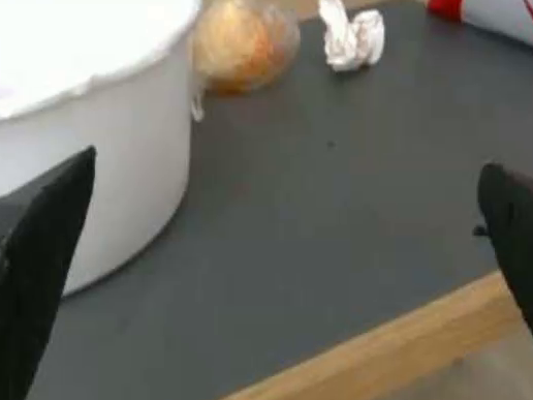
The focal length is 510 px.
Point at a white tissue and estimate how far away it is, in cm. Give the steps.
Location: (355, 41)
Edges: (325, 33), (383, 25)
Apparent size = sqrt((383 - 325)^2 + (33 - 25)^2) = 59 px
Real size ≈ 5.5 cm
Depth = focal length * real size / apparent size = 510 * 5.5 / 59 = 47.5 cm
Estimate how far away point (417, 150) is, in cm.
33.9
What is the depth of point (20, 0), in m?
0.366
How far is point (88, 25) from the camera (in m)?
0.367
